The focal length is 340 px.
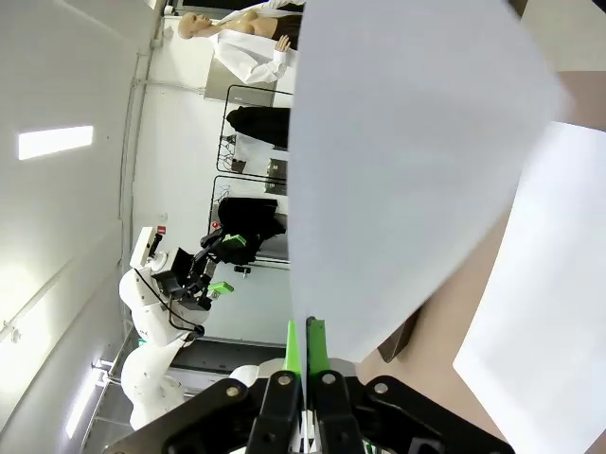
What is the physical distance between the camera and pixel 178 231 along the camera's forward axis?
4.387 meters

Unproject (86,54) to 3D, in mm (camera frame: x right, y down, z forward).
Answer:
(-1936, -1649, 2285)

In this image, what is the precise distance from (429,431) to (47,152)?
2.984 metres

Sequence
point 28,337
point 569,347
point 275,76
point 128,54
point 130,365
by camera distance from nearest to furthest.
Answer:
point 569,347 → point 130,365 → point 275,76 → point 28,337 → point 128,54

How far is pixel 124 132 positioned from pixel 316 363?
439.6cm

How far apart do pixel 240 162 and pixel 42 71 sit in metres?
2.619

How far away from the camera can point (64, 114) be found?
225.1cm

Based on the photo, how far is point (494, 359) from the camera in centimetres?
31.7

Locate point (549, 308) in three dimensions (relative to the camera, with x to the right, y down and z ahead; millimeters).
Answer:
(229, 65, 257)

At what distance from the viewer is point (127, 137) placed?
3712 mm

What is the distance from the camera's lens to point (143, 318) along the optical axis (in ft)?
2.028

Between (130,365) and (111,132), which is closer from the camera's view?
(130,365)

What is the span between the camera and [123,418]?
3209mm

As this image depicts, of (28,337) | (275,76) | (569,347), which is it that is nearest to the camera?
(569,347)

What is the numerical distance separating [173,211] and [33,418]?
3.076 metres

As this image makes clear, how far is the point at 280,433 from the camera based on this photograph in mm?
74

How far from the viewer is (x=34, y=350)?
2.085 meters

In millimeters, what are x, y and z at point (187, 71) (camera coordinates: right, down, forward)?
(-1427, -2065, 3696)

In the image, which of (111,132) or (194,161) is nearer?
(111,132)

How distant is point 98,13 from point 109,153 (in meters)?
1.615

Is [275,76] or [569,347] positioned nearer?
[569,347]

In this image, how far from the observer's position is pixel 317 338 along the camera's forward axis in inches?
4.89

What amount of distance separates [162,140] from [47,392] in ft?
10.484
